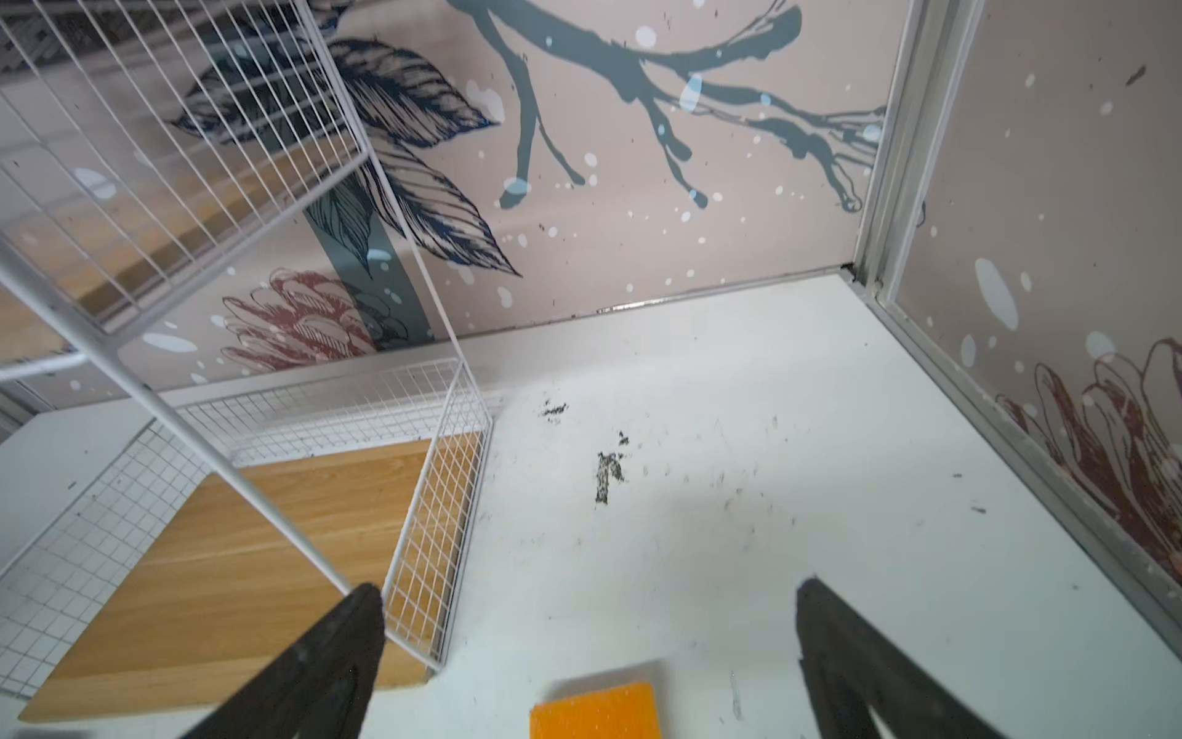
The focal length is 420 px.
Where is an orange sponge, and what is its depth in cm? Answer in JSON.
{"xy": [617, 712], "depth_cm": 22.0}
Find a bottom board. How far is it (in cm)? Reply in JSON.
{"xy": [219, 596], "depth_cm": 31.7}
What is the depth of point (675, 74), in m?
0.406
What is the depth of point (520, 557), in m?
0.311
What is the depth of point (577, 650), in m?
0.260
